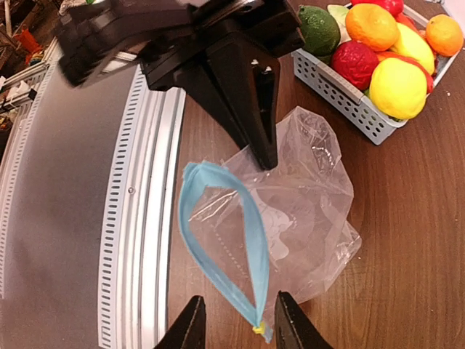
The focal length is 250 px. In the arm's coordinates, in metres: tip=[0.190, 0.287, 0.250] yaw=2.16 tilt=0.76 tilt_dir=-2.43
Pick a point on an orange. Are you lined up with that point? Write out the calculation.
Orange: at (370, 25)
Going straight down, the gripper lands at: (260, 271)
Error right in the image ≈ 0.181 m
Error up in the image ≈ 0.303 m
Image right, in the arm's axes = (cos(yaw), sin(yaw)) = (cos(2.16), sin(2.16)) = (-0.556, 0.831)
Image up, in the arm's axes = (-sin(yaw), cos(yaw)) = (-0.831, -0.556)
Move = error right × image right + error up × image up = 0.181 × (-0.556, 0.831) + 0.303 × (-0.831, -0.556) = (-0.352, -0.018) m
Target = tip + move = (0.190, 0.287) + (-0.352, -0.018) = (-0.162, 0.269) m
Length of the move = √((-0.352)² + (-0.018)²) = 0.352 m
Lined up (within 0.02 m)? 0.352 ≥ 0.02, so no
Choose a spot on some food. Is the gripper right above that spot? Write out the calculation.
Food: at (354, 61)
Going straight down, the gripper lands at: (260, 271)
Error right in the image ≈ 0.143 m
Error up in the image ≈ 0.251 m
Image right, in the arm's axes = (cos(yaw), sin(yaw)) = (cos(2.16), sin(2.16)) = (-0.556, 0.831)
Image up, in the arm's axes = (-sin(yaw), cos(yaw)) = (-0.831, -0.556)
Move = error right × image right + error up × image up = 0.143 × (-0.556, 0.831) + 0.251 × (-0.831, -0.556) = (-0.288, -0.021) m
Target = tip + move = (0.190, 0.287) + (-0.288, -0.021) = (-0.098, 0.266) m
Length of the move = √((-0.288)² + (-0.021)²) = 0.289 m
Lined up (within 0.02 m)? 0.289 ≥ 0.02, so no
